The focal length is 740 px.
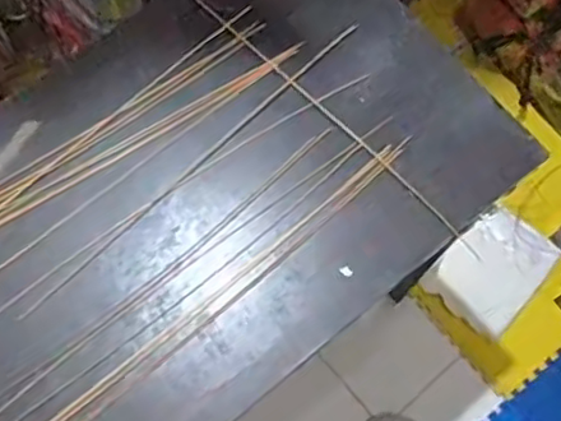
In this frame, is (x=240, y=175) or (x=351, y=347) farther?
(x=351, y=347)

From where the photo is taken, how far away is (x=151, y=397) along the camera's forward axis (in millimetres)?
694

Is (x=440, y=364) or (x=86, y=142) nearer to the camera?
(x=86, y=142)

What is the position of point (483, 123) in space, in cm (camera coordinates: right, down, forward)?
(20.8, -8.9, 75.7)

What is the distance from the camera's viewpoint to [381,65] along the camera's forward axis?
2.539 ft

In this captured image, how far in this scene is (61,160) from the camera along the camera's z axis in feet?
2.468

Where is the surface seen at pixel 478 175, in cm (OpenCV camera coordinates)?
(19.8, -3.5, 74.2)

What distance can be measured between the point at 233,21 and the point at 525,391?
3.171 ft

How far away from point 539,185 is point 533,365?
0.349 m

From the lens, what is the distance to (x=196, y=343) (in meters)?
0.701

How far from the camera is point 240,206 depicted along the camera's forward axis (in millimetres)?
745

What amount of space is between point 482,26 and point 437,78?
86.5 cm

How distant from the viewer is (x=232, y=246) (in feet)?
2.395

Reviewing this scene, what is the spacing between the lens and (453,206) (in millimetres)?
740

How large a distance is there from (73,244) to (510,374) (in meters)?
0.991

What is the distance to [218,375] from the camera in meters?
0.697

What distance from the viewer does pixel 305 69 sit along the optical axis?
0.778 meters

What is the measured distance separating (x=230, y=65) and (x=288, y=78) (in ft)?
0.208

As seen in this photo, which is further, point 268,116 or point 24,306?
point 268,116

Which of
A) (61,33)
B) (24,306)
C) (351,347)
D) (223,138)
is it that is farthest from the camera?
(351,347)

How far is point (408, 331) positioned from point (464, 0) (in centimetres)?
71.3

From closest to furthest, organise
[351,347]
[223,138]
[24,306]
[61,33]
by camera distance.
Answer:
[24,306], [223,138], [61,33], [351,347]

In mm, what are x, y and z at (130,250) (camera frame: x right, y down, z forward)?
(-144, 39, 720)
